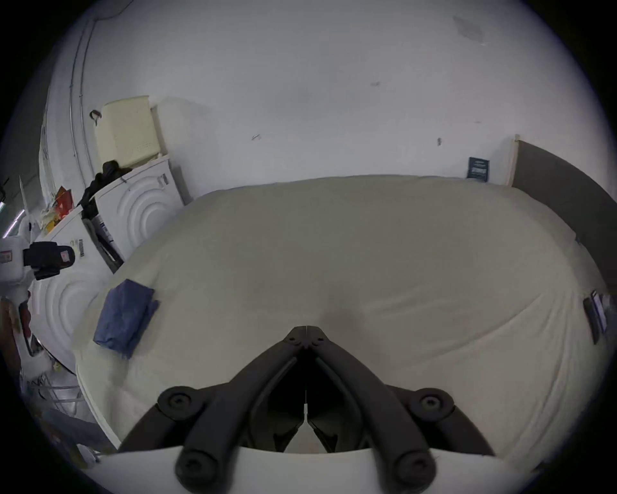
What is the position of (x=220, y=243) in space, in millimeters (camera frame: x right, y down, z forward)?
(-256, -11, 490)

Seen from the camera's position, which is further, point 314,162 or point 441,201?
point 314,162

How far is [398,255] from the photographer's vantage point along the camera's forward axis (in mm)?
345

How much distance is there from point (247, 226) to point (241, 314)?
325 mm

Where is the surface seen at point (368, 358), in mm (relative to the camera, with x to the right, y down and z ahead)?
(77, 143, 199)

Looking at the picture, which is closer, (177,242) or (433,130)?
(177,242)

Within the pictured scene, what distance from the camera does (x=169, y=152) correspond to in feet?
3.056

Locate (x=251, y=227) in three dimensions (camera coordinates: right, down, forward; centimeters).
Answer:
(-17.4, -6.2, 53.9)

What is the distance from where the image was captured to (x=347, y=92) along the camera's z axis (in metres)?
0.649

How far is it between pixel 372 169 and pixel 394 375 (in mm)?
917

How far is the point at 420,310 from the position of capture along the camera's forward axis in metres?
0.238

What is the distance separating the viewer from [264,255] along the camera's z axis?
0.411 meters

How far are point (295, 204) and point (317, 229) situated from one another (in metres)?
0.204

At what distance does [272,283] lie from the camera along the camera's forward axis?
0.336m

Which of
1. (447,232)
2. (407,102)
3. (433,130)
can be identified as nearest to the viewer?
(447,232)

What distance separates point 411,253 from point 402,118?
76.6 centimetres

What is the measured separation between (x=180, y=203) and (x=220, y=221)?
2.226 feet

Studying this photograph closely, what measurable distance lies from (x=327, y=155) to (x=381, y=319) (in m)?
0.846

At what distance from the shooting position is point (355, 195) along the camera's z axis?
0.629m

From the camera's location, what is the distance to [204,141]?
0.882 meters

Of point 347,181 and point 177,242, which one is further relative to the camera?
point 347,181

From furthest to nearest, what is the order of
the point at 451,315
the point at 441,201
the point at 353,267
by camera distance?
the point at 441,201 > the point at 353,267 > the point at 451,315

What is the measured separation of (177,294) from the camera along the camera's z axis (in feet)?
1.140
